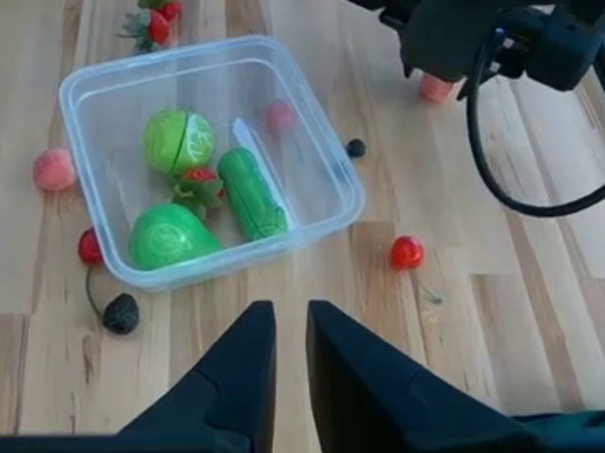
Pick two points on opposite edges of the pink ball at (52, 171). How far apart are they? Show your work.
True size ≈ 3.1 cm
Opposite edges: (46, 151), (59, 192)
Size in the image = sqrt((59 - 46)^2 + (192 - 151)^2) = 43 px
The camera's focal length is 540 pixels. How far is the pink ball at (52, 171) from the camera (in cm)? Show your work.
Distance = focal length * true size / size in the image = 540 * 3.1 / 43 = 38.9 cm
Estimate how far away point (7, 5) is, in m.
0.476
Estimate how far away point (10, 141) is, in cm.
41.3
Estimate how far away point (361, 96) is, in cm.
47.1
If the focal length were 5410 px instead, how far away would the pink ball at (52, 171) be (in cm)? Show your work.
Distance = focal length * true size / size in the image = 5410 * 3.1 / 43 = 390.0 cm
